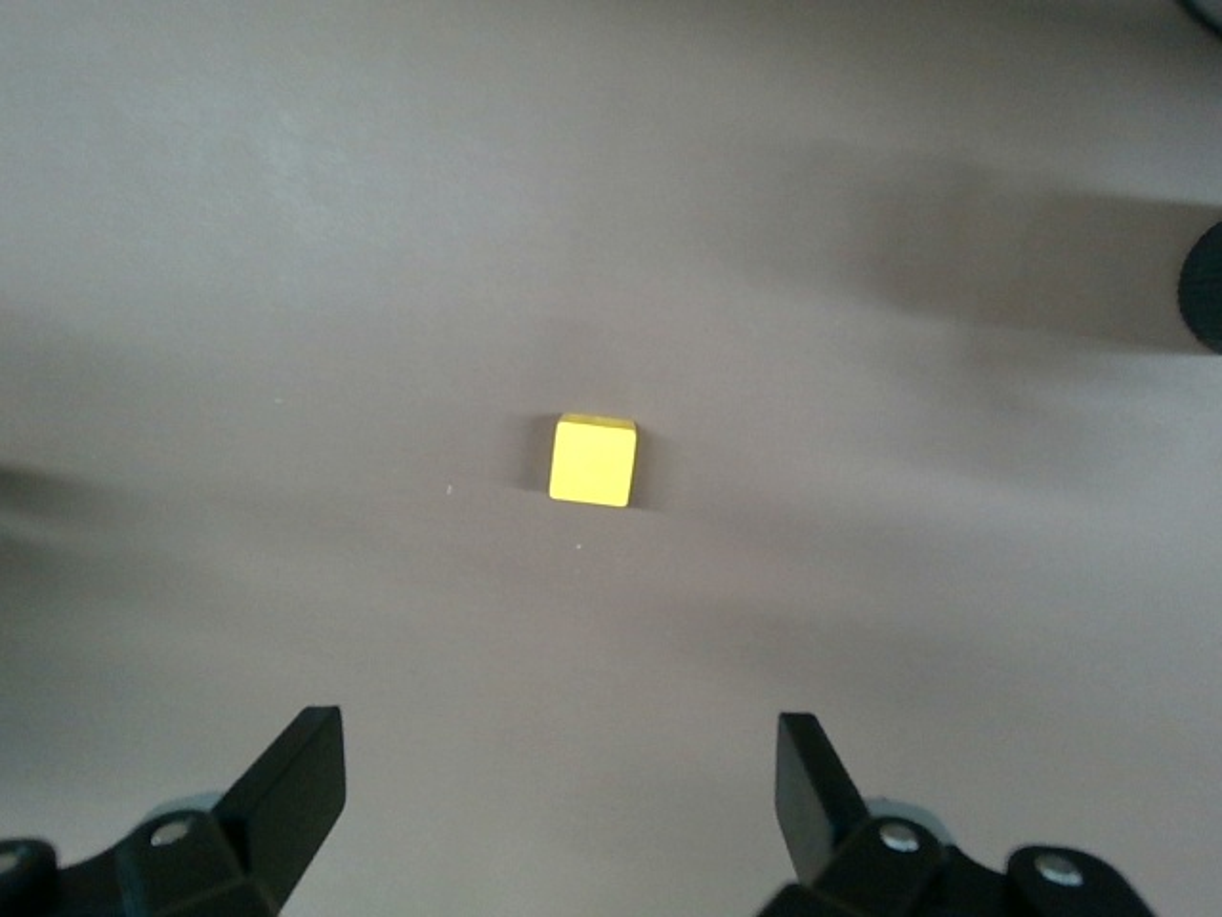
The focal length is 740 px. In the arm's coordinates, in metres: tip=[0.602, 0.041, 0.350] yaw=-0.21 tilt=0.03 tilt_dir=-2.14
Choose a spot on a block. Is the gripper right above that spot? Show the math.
Block: at (594, 463)
Where the gripper would land: (599, 487)
Error right in the picture ~ -0.002 m
Error up in the picture ~ 0.016 m
Picture right, in the arm's axes = (cos(yaw), sin(yaw)) = (cos(-0.21), sin(-0.21)) = (0.978, -0.208)
Picture up, in the arm's axes = (-sin(yaw), cos(yaw)) = (0.208, 0.978)
Move = error right * picture right + error up * picture up = -0.002 * (0.978, -0.208) + 0.016 * (0.208, 0.978) = (0.001, 0.016) m
Goal = tip + move = (0.602, 0.041) + (0.001, 0.016) = (0.603, 0.057) m
Distance to move = sqrt(0.001**2 + 0.016**2) = 0.016 m
Lined up (within 0.02 m)? 0.016 < 0.02, so yes
